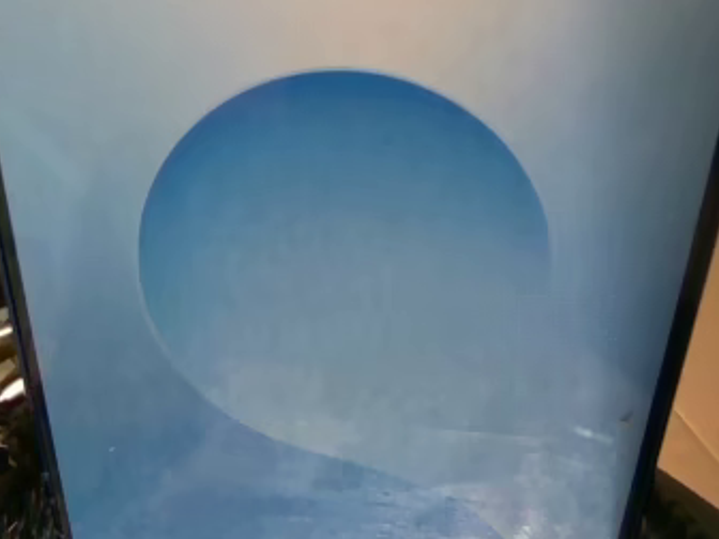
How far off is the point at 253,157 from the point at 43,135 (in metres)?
0.02

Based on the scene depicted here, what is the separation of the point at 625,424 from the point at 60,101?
74mm

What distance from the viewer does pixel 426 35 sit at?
7.0 centimetres

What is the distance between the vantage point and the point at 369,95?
7.2 cm

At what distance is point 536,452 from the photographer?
0.285 ft

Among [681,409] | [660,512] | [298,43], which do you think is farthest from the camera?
[681,409]

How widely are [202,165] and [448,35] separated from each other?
2.9 cm

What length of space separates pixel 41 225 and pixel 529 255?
0.178 feet

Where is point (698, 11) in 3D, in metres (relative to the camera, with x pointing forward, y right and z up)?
(0.068, 0.033, 0.025)

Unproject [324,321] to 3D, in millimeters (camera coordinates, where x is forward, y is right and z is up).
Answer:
(82, -4, -6)

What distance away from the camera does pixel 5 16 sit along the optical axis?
0.223 ft

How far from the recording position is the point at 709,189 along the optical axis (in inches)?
2.95

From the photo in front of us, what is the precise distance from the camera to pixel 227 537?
0.301ft

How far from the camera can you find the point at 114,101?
7.1 centimetres

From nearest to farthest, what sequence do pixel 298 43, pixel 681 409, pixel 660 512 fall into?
pixel 298 43
pixel 660 512
pixel 681 409

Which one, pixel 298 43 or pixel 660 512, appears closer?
pixel 298 43

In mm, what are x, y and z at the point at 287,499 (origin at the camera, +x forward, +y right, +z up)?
(90, -9, -30)

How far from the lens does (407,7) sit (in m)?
0.07

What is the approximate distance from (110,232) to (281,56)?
2.7 centimetres

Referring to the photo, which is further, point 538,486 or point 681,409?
point 681,409

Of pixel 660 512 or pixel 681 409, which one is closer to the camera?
pixel 660 512

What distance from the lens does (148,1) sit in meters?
0.07

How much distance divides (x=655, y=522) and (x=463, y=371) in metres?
0.04
